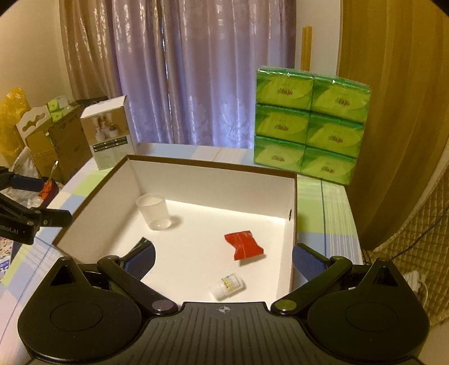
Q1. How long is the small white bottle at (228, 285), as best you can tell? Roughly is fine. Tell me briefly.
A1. The overall length of the small white bottle at (228, 285) works out to 5 cm.

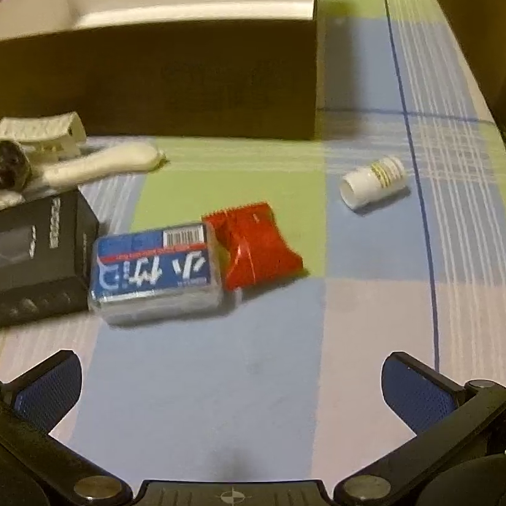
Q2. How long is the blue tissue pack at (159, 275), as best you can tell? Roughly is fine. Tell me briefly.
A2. The overall length of the blue tissue pack at (159, 275) works out to 8 cm.

